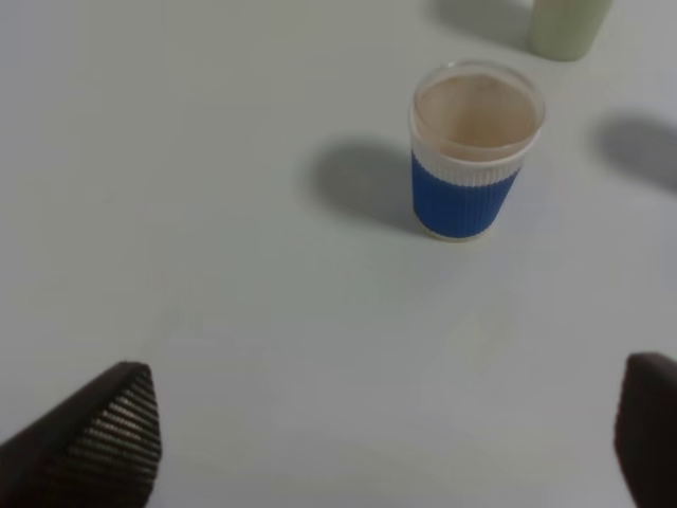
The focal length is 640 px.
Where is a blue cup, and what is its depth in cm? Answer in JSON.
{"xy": [478, 113], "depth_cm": 23.0}
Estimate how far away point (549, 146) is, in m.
0.29
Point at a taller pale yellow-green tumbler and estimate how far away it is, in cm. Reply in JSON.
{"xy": [565, 25], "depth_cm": 30.5}
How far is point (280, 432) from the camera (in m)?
0.22
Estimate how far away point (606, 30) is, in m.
0.33
